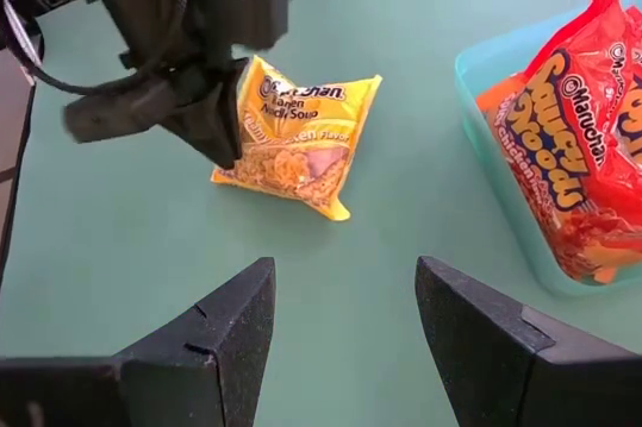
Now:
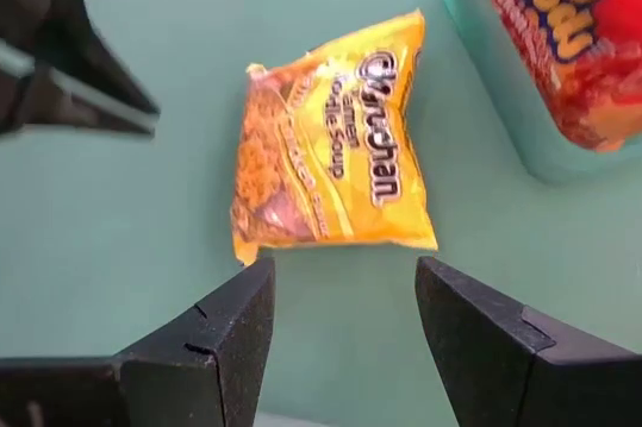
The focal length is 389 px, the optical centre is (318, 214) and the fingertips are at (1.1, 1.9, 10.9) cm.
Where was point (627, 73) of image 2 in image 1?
[608, 229]
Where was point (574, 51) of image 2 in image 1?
[569, 203]
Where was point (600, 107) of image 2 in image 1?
[593, 247]
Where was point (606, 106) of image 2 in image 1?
[597, 247]
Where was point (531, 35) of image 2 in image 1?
[537, 183]
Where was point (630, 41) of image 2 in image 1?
[609, 207]
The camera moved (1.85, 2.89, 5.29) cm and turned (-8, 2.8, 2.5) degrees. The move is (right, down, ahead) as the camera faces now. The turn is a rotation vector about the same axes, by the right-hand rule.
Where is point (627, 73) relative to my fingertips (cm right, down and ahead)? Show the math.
Match in image 1: (608, 229)
Lens distortion: small
With the camera's turn undone = (608, 229) rotated by (8, -2.8, -2.5) degrees = (580, 163)
Disparity in y = 163 - 73 = 90 px
Pixels from centre = 163 - 214 = -51 px
Depth = (focal length * move down - pixels from centre * move ahead) / disparity = (389 * 2.89 - (-51) * 5.29) / 90 = (1124.21 - (-269.79)) / 90 = 1394 / 90 = 15.5 cm
Right of the camera ≈ 12.5 cm
Down from the camera ≈ -5.7 cm
From the fingertips = (right, down, depth) - fingertips = (12.5, -5.7, 15.5) - (1.1, 1.9, 10.9) = (11.4, -7.6, 4.6) cm
Would the fingertips close on that exact spot? no
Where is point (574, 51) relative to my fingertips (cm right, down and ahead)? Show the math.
Match in image 1: (569, 203)
Lens distortion: small
With the camera's turn undone = (569, 203) rotated by (8, -2.8, -2.5) degrees = (545, 139)
Disparity in y = 139 - 51 = 88 px
Pixels from centre = 139 - 214 = -75 px
Depth = (focal length * move down - pixels from centre * move ahead) / disparity = (389 * 2.89 - (-75) * 5.29) / 88 = (1124.21 - (-396.75)) / 88 = 1520.96 / 88 = 17.3 cm
Right of the camera ≈ 11.6 cm
Down from the camera ≈ -7.4 cm
From the fingertips = (right, down, depth) - fingertips = (11.6, -7.4, 17.3) - (1.1, 1.9, 10.9) = (10.5, -9.3, 6.4) cm
Would the fingertips close on that exact spot? no
